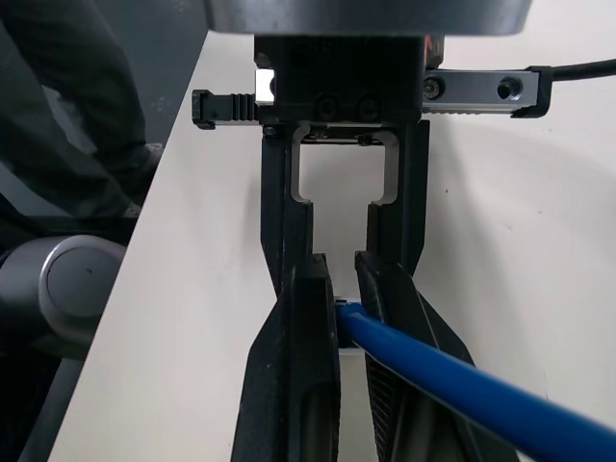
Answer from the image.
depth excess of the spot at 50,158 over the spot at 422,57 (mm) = 628
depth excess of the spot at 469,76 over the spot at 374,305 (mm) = 25
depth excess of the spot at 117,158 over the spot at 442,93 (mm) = 774
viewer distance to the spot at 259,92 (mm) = 100
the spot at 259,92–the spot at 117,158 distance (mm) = 891
